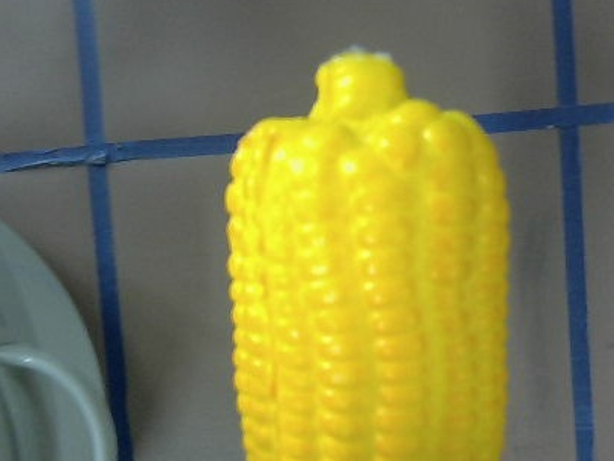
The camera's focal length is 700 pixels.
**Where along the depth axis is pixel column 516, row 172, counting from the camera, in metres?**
0.35 metres

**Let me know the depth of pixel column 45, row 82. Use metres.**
0.36 metres

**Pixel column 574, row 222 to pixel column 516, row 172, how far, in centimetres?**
4 centimetres

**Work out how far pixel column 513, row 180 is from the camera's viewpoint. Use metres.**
0.35 metres

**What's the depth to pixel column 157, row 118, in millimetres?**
361 millimetres

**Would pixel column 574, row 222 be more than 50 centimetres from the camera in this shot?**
no

